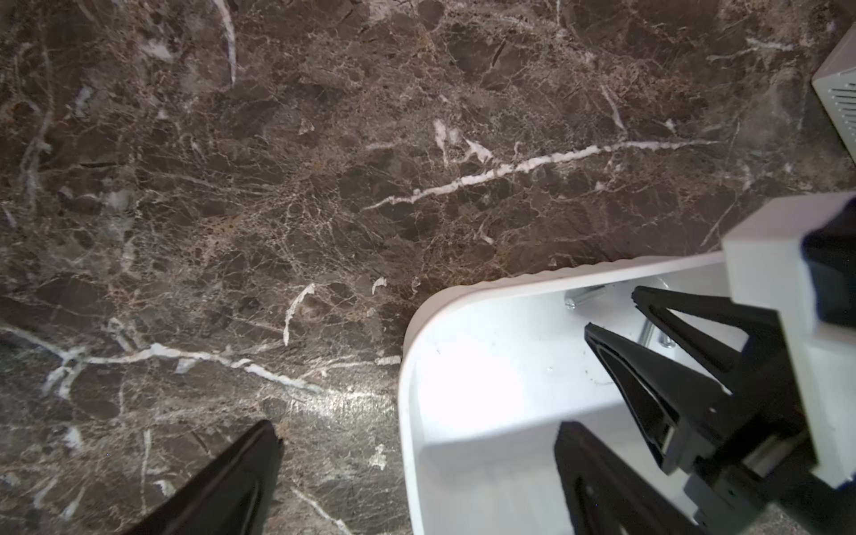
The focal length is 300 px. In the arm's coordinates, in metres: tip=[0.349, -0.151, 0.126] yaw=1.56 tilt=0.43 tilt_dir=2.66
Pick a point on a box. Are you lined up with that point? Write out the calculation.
Box: at (486, 393)
Going straight down, the gripper lands at: (398, 372)
Error right in the image ≈ 0.076 m
Error up in the image ≈ -0.049 m
Image right, in the arm's axes = (cos(yaw), sin(yaw)) = (cos(1.56), sin(1.56)) = (0.011, 1.000)
Image up, in the arm's axes = (-sin(yaw), cos(yaw)) = (-1.000, 0.011)
Move = error right × image right + error up × image up = 0.076 × (0.011, 1.000) + (-0.049) × (-1.000, 0.011) = (0.050, 0.075) m
Goal = tip + move = (0.349, -0.151) + (0.050, 0.075) = (0.399, -0.076) m
Length of the move = √(0.050² + 0.075²) = 0.090 m
Lined up (within 0.02 m)? 0.090 ≥ 0.02, so no
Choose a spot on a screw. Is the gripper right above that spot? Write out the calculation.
Screw: at (584, 296)
Going straight down, the gripper lands at: (398, 372)
Error right in the image ≈ 0.151 m
Error up in the image ≈ 0.019 m
Image right, in the arm's axes = (cos(yaw), sin(yaw)) = (cos(1.56), sin(1.56)) = (0.011, 1.000)
Image up, in the arm's axes = (-sin(yaw), cos(yaw)) = (-1.000, 0.011)
Move = error right × image right + error up × image up = 0.151 × (0.011, 1.000) + 0.019 × (-1.000, 0.011) = (-0.017, 0.151) m
Goal = tip + move = (0.349, -0.151) + (-0.017, 0.151) = (0.332, 0.000) m
Length of the move = √((-0.017)² + 0.151²) = 0.152 m
Lined up (within 0.02 m)? 0.152 ≥ 0.02, so no
